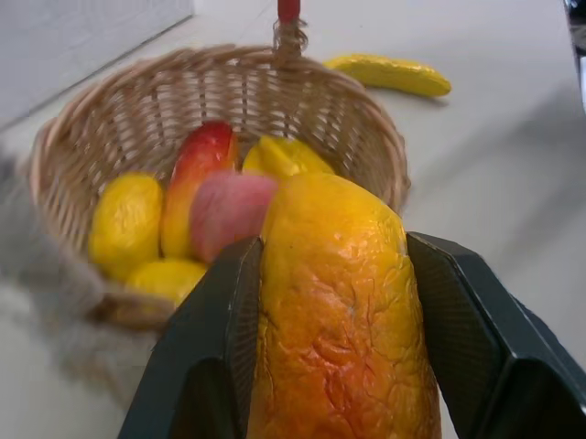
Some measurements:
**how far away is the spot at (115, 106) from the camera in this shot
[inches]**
8.8 in

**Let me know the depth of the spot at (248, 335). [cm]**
7.1 cm

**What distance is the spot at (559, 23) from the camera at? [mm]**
484 mm

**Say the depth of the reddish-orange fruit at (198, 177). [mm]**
239 mm

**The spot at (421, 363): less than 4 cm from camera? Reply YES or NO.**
NO

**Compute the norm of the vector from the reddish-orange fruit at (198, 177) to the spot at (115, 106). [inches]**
2.6 in

